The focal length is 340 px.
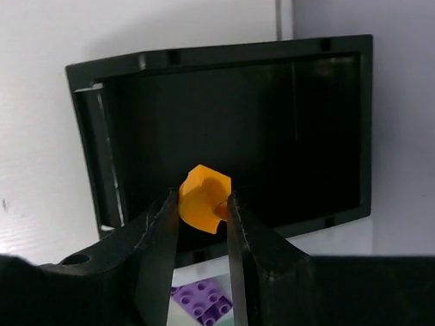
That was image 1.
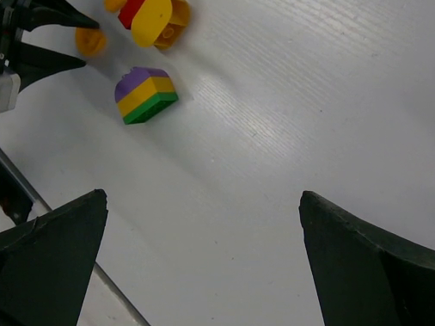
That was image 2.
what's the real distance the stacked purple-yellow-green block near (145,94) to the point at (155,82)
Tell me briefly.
0.7 inches or so.
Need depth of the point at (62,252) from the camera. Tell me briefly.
Looks like 4.2 inches.
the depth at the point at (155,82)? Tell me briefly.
Maybe 14.3 inches.
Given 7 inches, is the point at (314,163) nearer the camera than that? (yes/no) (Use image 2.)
no
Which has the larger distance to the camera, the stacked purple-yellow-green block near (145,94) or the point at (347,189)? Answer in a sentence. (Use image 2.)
The stacked purple-yellow-green block near (145,94) lies farther out.
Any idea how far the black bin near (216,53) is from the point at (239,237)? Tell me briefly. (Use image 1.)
About 4.4 inches apart.
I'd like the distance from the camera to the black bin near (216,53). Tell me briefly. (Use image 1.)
Somewhere near 6.8 inches.
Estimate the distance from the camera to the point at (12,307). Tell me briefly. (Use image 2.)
Roughly 3.2 inches from the viewpoint.
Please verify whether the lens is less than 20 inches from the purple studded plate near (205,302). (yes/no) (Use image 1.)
yes
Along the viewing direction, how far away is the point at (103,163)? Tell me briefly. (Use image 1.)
About 8.2 inches.
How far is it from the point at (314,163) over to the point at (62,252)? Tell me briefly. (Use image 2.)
Around 10.0 inches.
